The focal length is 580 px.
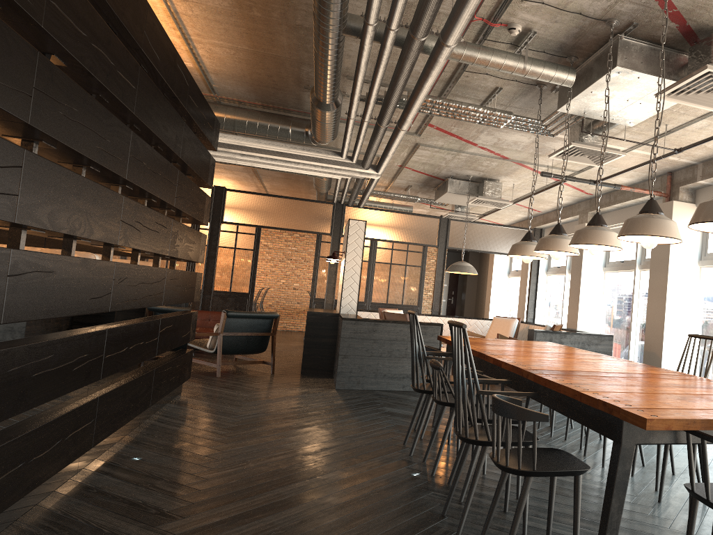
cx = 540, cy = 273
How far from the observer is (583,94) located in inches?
183

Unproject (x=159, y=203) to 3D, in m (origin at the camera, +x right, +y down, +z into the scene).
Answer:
(-2.87, -0.53, 4.36)

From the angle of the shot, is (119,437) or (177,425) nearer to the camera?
(119,437)

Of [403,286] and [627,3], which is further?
[403,286]

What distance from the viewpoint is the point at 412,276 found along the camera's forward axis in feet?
40.0

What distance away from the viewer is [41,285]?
247 cm

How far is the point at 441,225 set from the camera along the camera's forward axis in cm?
1137

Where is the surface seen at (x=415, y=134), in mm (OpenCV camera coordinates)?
(-1517, -1676, 7012)

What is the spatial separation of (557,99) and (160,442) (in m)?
4.21

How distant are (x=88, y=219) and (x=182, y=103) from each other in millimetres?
1889

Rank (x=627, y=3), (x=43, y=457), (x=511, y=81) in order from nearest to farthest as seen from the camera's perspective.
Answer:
1. (x=43, y=457)
2. (x=627, y=3)
3. (x=511, y=81)

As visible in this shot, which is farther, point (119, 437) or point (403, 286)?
point (403, 286)

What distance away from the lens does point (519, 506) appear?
7.82 feet

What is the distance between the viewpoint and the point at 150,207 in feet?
15.3

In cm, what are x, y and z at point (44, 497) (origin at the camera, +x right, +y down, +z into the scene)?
(-244, 111, 286)

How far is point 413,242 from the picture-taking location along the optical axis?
36.7 feet

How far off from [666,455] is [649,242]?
1361mm

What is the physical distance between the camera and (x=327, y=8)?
341cm

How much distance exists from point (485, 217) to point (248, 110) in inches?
299

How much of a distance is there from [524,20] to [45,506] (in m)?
3.84

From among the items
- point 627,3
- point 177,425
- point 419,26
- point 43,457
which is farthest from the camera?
point 177,425

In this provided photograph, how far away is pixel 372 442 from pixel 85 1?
321 cm

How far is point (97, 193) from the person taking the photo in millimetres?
2976
